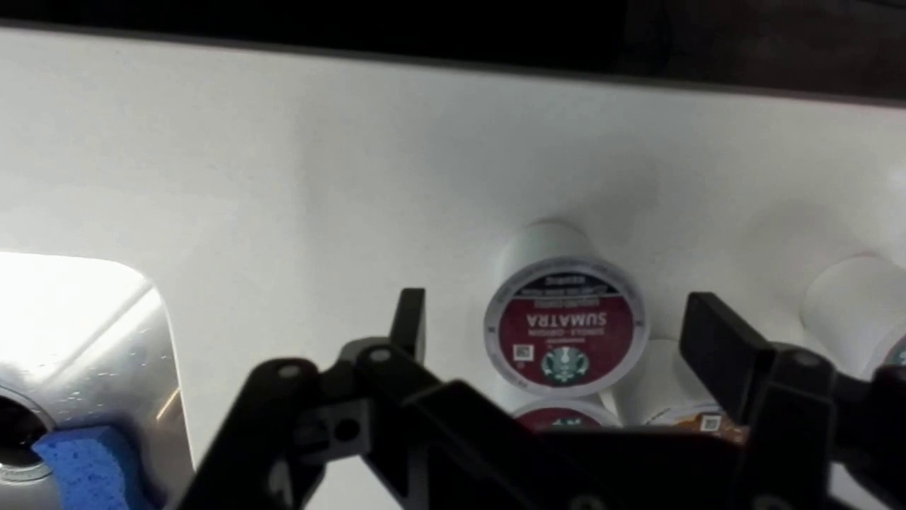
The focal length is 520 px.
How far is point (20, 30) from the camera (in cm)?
16.4
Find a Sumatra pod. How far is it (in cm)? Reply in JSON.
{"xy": [566, 332], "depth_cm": 15.7}
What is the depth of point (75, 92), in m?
0.172
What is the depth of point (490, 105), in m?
0.173
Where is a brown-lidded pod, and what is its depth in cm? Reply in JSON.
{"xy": [662, 375], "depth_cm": 19.0}
